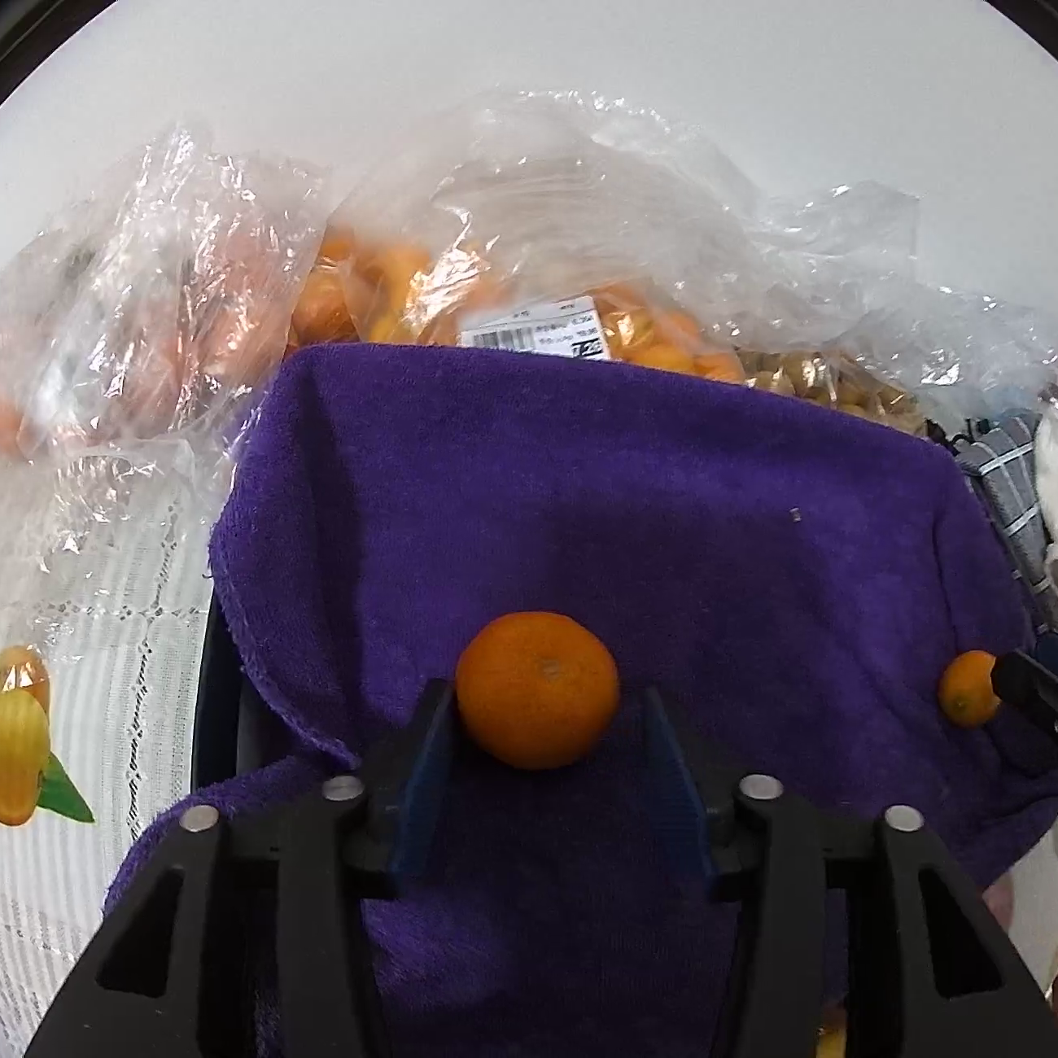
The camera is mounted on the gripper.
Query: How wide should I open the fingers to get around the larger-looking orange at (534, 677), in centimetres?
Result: Roughly 3.7 cm.
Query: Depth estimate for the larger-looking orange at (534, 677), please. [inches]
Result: I'd estimate 4.3 in.
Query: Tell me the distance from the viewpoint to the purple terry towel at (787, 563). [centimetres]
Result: It's about 18.3 cm away.
